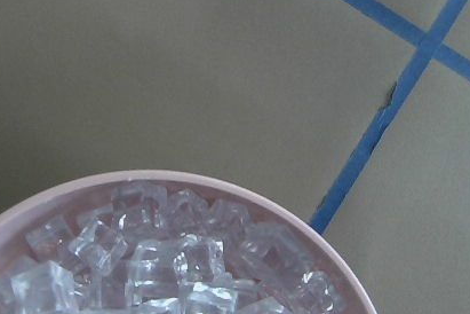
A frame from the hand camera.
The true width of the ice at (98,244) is 2.2 centimeters.
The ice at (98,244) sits 24.7 centimeters from the camera.
